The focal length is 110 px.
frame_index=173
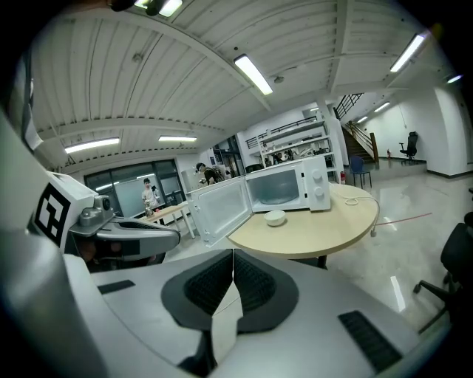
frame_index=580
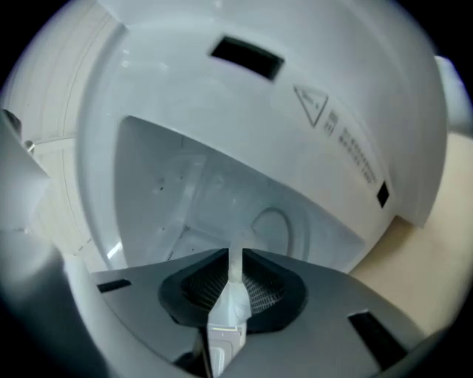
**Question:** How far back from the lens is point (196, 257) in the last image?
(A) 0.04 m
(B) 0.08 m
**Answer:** (B)

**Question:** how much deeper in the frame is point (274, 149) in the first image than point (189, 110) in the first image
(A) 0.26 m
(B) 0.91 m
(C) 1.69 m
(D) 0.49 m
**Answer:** (B)

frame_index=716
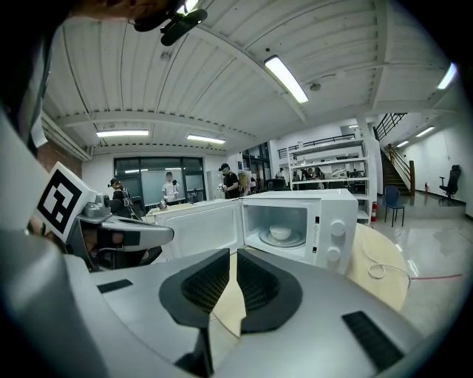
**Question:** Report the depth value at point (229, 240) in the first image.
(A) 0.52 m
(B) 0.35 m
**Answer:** (A)

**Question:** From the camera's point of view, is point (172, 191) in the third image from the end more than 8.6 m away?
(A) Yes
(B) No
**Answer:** (B)

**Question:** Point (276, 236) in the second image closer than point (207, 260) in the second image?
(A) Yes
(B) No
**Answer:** (B)

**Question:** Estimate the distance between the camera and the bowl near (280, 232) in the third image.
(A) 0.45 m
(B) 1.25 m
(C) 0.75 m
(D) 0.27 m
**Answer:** (A)

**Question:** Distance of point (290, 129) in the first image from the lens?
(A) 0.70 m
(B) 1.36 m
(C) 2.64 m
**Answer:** (C)

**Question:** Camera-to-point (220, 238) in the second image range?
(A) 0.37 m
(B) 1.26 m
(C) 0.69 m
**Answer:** (A)

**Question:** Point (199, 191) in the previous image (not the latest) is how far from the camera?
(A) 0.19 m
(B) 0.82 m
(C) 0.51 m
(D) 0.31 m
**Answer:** (D)

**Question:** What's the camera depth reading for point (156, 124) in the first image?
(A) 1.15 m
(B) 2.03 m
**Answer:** (B)

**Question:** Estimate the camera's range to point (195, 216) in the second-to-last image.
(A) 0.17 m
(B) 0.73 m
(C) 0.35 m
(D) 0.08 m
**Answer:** (C)

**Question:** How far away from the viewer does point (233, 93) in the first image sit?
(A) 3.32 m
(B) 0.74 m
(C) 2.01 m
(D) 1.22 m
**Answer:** (C)

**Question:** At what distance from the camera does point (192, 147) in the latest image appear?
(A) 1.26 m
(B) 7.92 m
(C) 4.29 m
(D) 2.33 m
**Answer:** (C)

